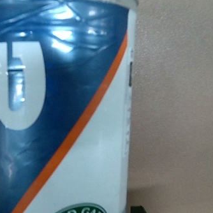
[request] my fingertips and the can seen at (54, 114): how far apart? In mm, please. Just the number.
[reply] 99
